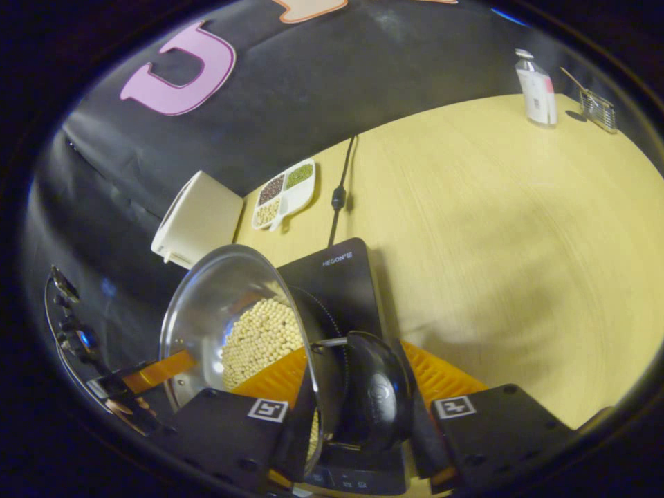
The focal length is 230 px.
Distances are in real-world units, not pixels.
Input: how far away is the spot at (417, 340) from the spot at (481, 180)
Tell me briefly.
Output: Straight line: 23.1 cm.
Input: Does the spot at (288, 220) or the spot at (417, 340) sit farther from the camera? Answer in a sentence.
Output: The spot at (288, 220) lies farther out.
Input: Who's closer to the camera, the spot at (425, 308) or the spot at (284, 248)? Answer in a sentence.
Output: It looks like the spot at (425, 308) is nearer.
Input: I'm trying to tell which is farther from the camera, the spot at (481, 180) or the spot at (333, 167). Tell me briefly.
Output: The spot at (333, 167), I'd say.
